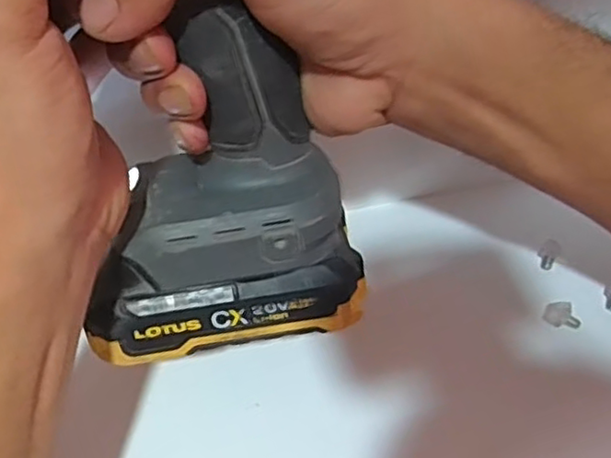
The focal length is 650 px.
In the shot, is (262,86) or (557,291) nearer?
(262,86)

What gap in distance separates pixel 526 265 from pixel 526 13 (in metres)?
0.179

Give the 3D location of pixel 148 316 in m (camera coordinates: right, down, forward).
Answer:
(-0.060, 0.034, 0.247)

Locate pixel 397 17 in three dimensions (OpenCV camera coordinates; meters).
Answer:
(0.028, -0.066, 0.202)

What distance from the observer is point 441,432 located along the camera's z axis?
334mm

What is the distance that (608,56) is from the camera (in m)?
0.219

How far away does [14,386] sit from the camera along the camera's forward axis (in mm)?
191

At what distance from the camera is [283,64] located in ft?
0.759

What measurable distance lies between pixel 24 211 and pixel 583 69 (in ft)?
0.599

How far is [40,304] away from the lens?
0.631 feet

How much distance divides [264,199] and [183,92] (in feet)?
0.164

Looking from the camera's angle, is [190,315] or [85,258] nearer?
[85,258]

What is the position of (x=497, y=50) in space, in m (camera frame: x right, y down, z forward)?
(0.063, -0.059, 0.216)

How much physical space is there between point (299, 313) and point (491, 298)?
0.137 meters

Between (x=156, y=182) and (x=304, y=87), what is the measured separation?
69 mm

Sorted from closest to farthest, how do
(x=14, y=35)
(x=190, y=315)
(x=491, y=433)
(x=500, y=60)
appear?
(x=14, y=35) < (x=500, y=60) < (x=190, y=315) < (x=491, y=433)

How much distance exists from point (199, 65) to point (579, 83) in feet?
0.421

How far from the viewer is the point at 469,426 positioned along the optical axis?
335 millimetres

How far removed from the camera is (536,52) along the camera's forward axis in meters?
0.215

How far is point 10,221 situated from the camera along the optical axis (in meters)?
0.180

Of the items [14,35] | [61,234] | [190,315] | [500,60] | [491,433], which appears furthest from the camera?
[491,433]

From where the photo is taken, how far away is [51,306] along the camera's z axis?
0.196 metres

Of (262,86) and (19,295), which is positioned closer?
(19,295)
